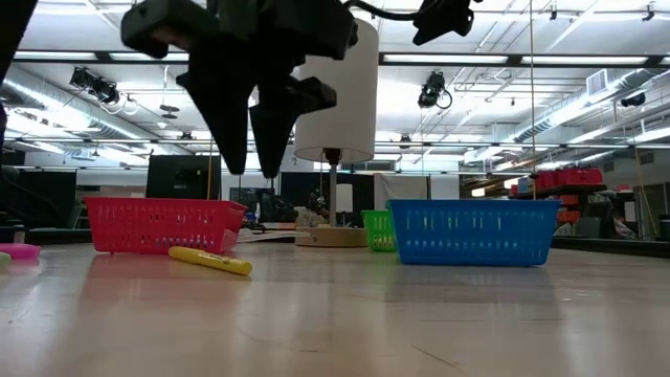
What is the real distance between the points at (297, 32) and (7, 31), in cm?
35.9
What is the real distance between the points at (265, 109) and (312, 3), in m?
0.105
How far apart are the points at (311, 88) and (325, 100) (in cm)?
2.5
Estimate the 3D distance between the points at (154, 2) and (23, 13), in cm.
31.4
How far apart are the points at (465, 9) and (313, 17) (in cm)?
34.8
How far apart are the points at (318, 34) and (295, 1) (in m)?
0.028
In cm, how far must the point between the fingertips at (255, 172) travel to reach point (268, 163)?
2.0
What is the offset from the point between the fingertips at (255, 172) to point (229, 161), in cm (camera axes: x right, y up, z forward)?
-1.6, 0.7, -1.7
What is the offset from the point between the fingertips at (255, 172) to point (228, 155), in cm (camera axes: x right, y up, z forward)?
-1.6, 1.2, -1.8
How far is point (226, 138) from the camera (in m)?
0.250
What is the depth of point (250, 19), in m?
0.244
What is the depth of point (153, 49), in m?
0.231
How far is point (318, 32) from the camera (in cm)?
22.7
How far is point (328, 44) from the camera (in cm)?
24.7
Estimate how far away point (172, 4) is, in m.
0.187
